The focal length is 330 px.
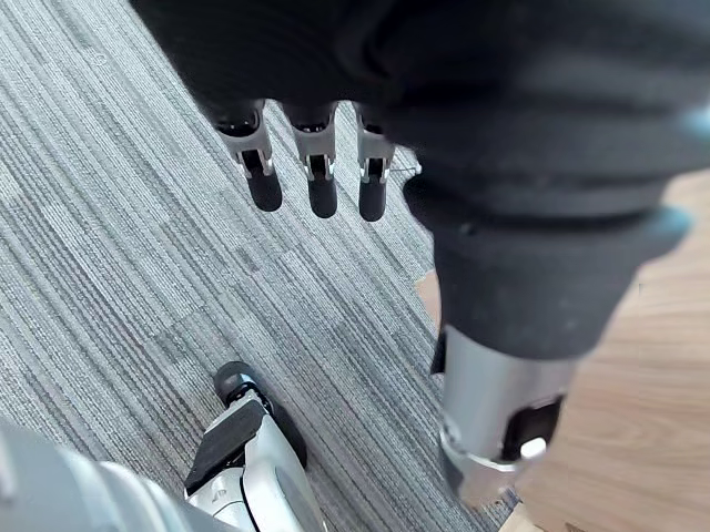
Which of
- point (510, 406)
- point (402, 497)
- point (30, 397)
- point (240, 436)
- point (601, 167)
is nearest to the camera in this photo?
point (601, 167)

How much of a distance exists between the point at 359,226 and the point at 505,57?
58.5cm

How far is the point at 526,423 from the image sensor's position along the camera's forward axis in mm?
61

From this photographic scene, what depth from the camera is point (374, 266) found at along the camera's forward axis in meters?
0.60

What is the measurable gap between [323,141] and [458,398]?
0.12 meters

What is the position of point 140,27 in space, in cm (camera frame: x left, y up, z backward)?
(38.9, 42.8, -57.5)

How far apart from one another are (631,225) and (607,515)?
19.87 inches

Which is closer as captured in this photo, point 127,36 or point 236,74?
point 236,74

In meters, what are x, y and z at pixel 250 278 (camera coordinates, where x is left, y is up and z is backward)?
(0.185, -0.006, -0.536)

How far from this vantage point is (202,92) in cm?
7.2

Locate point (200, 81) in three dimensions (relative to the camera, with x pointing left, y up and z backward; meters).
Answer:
(0.033, 0.039, -0.067)

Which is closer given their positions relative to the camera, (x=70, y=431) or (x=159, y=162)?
(x=70, y=431)

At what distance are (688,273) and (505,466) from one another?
0.25m

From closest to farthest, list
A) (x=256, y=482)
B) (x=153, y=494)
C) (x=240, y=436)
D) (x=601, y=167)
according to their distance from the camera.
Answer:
(x=601, y=167)
(x=153, y=494)
(x=256, y=482)
(x=240, y=436)

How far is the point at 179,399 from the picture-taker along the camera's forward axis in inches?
18.57

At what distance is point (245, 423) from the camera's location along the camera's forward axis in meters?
0.36

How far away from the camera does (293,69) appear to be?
2.23 inches

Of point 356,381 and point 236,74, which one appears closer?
point 236,74

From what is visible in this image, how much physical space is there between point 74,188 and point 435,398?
0.65 metres

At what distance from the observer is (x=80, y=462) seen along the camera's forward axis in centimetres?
14.1

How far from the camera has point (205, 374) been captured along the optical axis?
48.9cm

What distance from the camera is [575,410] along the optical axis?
35.8 centimetres

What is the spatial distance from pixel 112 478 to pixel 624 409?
0.39m
